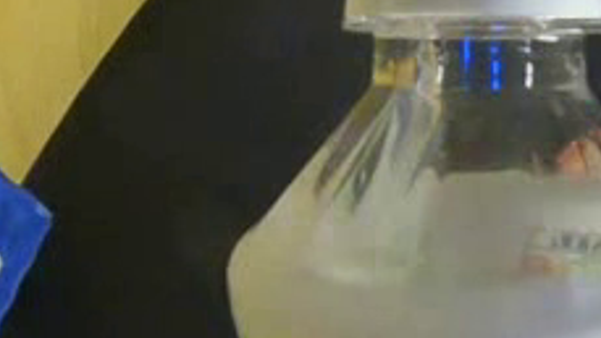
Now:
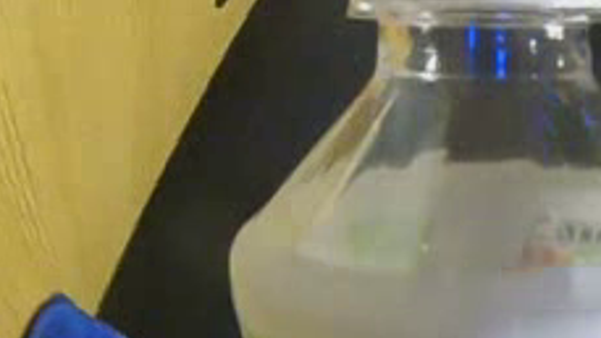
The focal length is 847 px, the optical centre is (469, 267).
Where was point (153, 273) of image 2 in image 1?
[88, 151]
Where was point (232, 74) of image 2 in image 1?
out of view
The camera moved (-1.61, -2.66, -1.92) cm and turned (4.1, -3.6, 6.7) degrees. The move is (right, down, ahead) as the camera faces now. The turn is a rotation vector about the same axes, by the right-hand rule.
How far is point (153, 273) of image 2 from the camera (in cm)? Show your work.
Match in image 1: (88, 151)
Lens distortion: too large to triangulate
Estimated depth ~ 58.4 cm
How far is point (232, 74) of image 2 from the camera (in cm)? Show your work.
Match in image 1: out of view, so can't triangulate
Estimated depth ~ 66.6 cm
